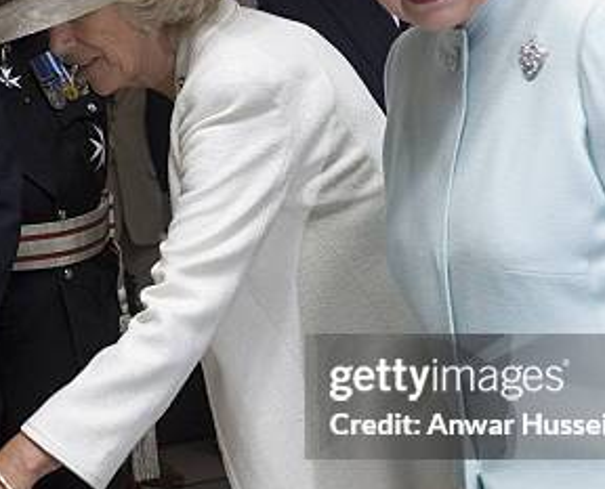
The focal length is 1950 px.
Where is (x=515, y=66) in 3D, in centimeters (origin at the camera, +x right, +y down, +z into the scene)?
(22, -18, 202)

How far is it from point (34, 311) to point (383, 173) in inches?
47.6

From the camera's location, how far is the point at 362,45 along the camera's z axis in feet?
12.2

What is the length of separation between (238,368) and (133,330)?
0.81 feet

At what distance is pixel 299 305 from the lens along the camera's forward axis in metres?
2.40

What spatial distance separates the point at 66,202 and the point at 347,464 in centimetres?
114

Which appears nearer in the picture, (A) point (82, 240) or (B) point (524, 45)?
(B) point (524, 45)

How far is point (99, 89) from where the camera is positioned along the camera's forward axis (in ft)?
7.98

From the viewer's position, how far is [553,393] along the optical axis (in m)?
2.03

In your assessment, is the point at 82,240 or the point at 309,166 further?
the point at 82,240

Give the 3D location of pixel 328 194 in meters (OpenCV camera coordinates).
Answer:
(0.03, -0.06, 2.37)

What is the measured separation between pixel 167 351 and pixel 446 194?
36 cm

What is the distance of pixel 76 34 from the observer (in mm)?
2362

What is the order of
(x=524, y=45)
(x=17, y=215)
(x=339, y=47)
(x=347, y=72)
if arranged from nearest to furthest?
(x=524, y=45), (x=347, y=72), (x=17, y=215), (x=339, y=47)

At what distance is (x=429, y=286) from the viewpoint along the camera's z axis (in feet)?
6.99

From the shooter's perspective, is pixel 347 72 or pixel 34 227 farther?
pixel 34 227

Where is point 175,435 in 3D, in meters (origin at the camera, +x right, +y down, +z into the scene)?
(-0.40, 0.61, 6.17)

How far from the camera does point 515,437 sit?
208 cm

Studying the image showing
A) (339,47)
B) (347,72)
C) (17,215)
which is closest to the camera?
(347,72)

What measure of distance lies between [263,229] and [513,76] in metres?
0.36

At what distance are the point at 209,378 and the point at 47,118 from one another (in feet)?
3.52

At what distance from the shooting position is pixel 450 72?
213cm

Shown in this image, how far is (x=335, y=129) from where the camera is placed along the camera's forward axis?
2345mm
